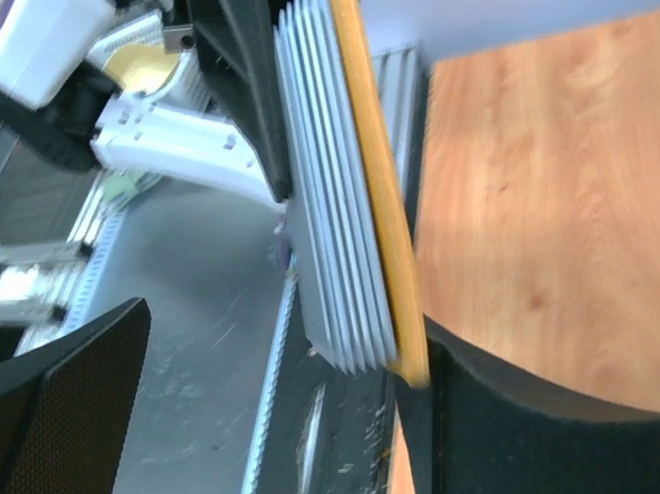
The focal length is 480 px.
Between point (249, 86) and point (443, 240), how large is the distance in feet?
1.28

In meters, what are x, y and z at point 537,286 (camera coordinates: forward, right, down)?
(0.454, 0.188, 0.036)

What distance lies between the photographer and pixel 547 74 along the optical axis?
575 millimetres

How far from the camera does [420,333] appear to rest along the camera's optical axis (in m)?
0.11

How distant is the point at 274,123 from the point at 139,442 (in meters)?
0.51

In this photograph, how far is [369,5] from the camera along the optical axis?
2.080ft

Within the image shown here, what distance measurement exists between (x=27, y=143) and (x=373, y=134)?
42.5 cm

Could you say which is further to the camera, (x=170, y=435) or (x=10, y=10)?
(x=170, y=435)

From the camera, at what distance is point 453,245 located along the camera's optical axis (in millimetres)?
507

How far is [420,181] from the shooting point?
57.3cm

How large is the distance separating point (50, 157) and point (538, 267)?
472mm

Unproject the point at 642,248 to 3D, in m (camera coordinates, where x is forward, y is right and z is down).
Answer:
(0.437, 0.268, 0.001)

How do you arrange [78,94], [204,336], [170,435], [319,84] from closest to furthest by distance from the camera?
[319,84] → [78,94] → [170,435] → [204,336]

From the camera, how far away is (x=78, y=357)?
94 mm

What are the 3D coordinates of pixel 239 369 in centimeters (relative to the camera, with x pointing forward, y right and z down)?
(52.7, -10.1, 13.6)

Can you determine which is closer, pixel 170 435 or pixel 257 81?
pixel 257 81

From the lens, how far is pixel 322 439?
1.489ft

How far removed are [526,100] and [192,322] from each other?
0.47 meters

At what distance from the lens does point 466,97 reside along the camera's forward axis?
0.61 metres

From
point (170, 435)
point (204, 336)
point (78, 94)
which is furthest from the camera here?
point (204, 336)

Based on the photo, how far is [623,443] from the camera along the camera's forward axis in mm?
49

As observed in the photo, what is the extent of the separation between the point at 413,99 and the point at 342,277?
0.57 meters

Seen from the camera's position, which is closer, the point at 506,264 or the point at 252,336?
the point at 506,264
